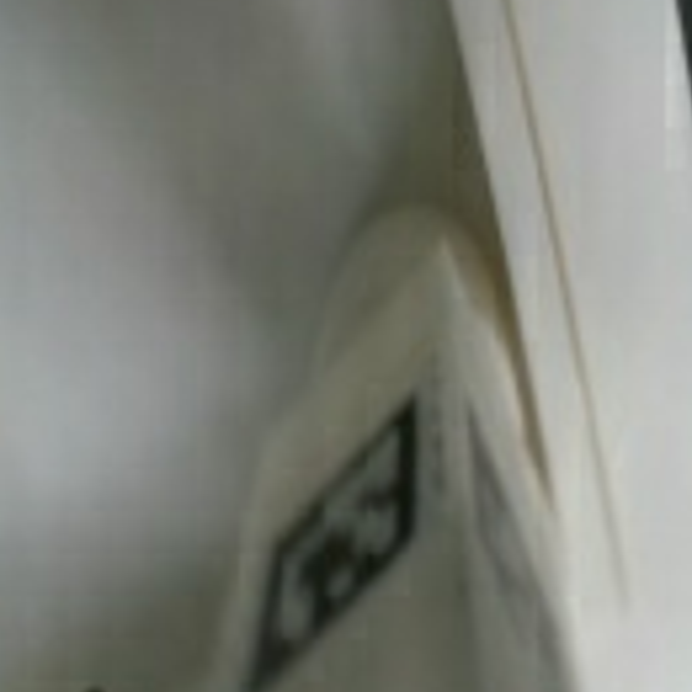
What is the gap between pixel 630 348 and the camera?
11.8cm

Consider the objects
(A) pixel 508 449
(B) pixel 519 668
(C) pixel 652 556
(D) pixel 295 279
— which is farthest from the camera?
(D) pixel 295 279

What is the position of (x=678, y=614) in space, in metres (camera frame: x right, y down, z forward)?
(0.051, 0.023, 0.126)

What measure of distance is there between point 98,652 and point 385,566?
101 mm

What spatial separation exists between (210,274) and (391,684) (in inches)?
3.49

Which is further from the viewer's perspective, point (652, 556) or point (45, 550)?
point (45, 550)

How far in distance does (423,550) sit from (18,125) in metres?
0.097

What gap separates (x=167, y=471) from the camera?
0.510 ft

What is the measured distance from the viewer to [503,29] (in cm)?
11.1

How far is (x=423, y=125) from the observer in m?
0.141

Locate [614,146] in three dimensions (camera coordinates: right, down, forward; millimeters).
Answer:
(37, -15, 113)

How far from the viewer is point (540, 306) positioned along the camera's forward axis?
0.118 meters

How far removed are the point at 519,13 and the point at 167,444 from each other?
7.8 centimetres

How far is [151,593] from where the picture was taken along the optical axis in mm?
161

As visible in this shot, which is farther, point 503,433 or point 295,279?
point 295,279

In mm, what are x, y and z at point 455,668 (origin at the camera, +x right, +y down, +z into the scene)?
(8, 13, 61)

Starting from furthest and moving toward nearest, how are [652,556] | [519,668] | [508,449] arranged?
[652,556] > [508,449] > [519,668]

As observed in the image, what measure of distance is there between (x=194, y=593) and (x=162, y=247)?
0.038m

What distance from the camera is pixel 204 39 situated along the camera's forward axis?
0.140 m

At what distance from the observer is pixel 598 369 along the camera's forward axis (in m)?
0.119

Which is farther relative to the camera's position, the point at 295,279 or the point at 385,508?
the point at 295,279

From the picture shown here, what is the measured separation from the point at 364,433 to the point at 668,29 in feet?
0.168

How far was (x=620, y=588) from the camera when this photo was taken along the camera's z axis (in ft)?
0.414
